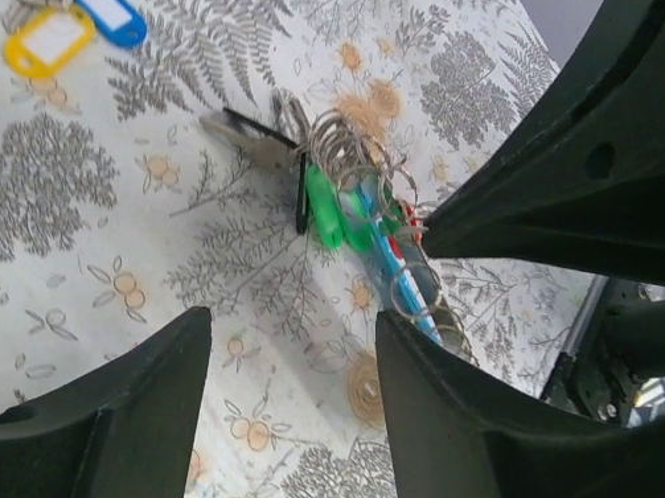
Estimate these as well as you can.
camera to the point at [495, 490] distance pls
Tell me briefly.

The estimated depth of the point at [495, 490] from the camera is 6.3 centimetres.

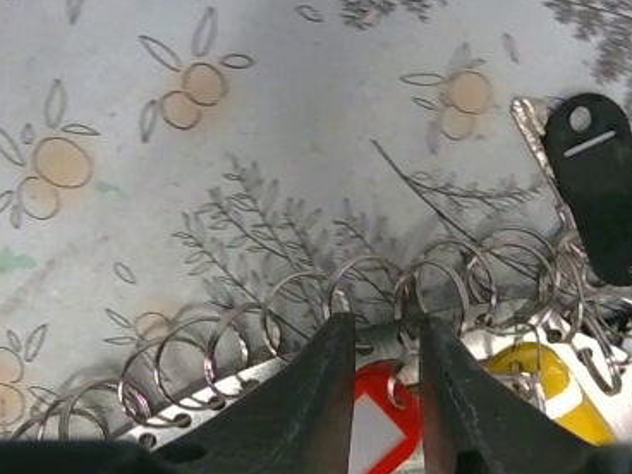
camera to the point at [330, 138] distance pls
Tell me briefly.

The estimated depth of the point at [330, 138] from the camera is 15.7 centimetres.

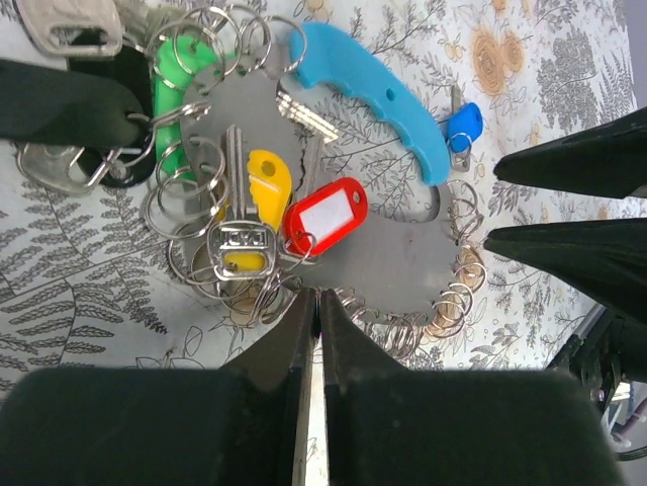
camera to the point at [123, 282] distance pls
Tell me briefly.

The estimated depth of the point at [123, 282] from the camera is 12.2 centimetres.

